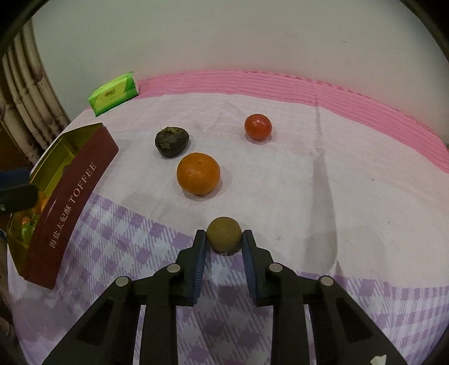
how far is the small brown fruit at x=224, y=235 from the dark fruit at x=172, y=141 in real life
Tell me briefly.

It comes to 12.2 cm.

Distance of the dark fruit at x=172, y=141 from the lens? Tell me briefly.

I'd estimate 17.9 cm.

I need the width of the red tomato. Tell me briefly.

My estimate is 3.1 cm.

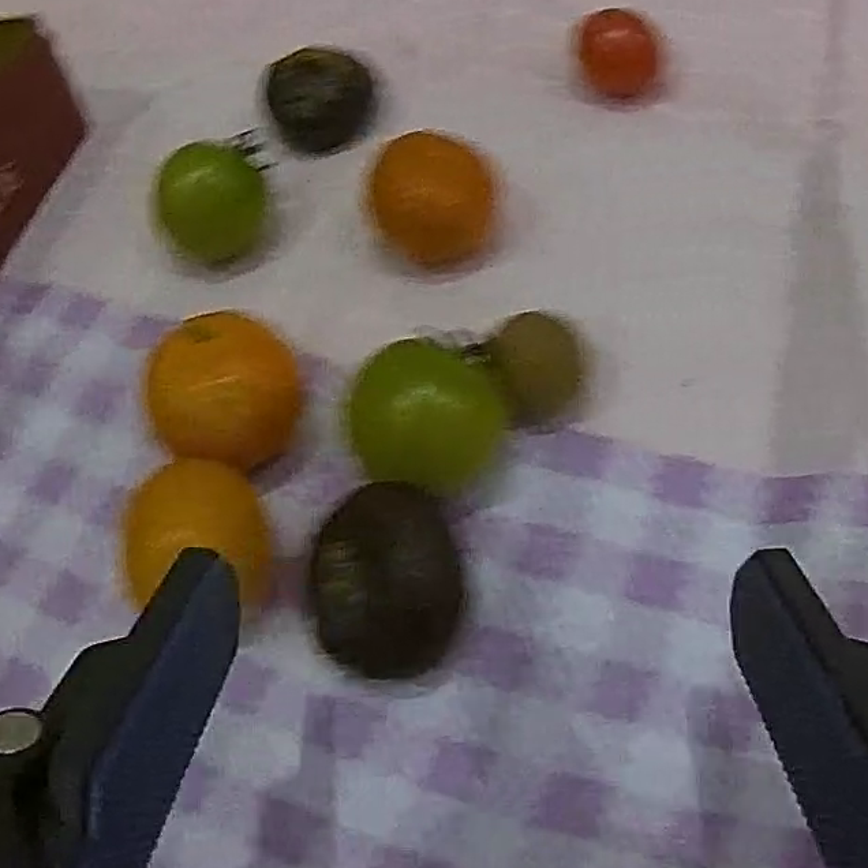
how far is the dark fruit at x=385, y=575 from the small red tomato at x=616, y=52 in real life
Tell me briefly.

It comes to 18.4 cm.

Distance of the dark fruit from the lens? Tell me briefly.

I'd estimate 15.6 cm.

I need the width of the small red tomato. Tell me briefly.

My estimate is 2.8 cm.

